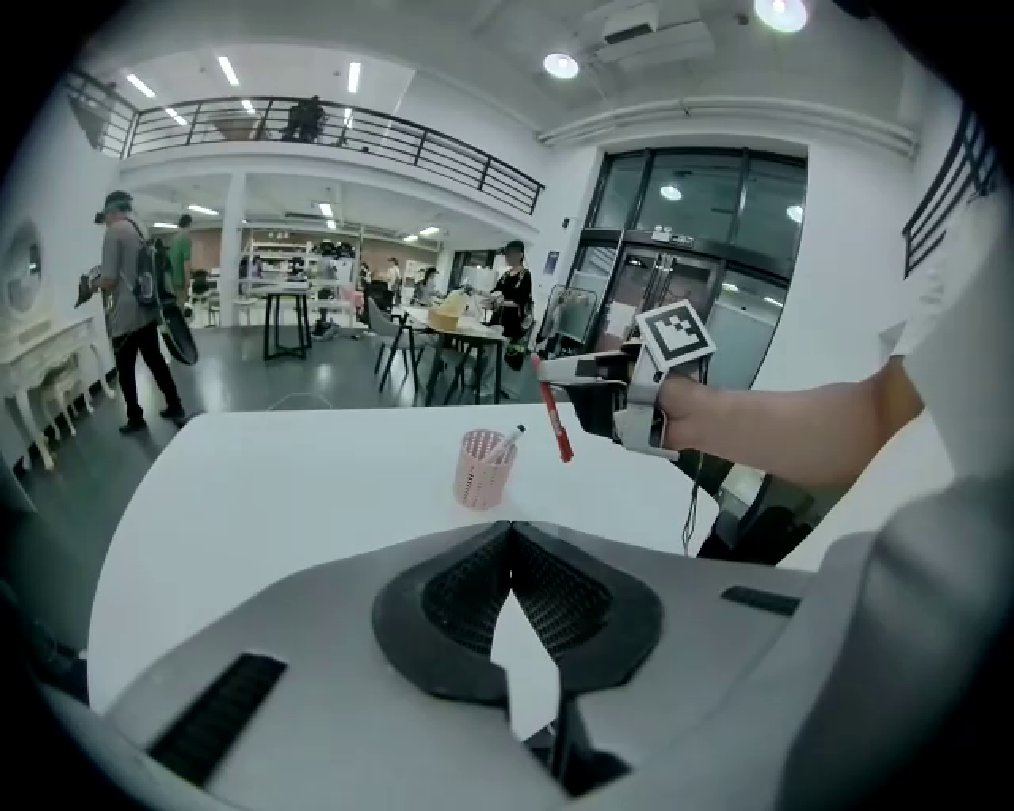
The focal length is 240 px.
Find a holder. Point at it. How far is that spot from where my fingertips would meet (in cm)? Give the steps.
Where the fingertips would meet: at (525, 514), depth ≈ 11.0 cm
Holder: at (480, 468), depth ≈ 32.7 cm
Ahead = object depth − fingertip depth = 32.7 − 11.0 = 21.7 cm
Right of the fingertips ≈ -4.8 cm
Down from the fingertips ≈ 3.6 cm
Straight-line distance = √(ahead² + right² + down²) = √(21.7² + (-4.8)² + 3.6²) = 22.5 cm
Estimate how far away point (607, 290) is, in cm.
374.8
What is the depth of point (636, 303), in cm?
342.1
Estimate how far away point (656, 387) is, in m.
0.21
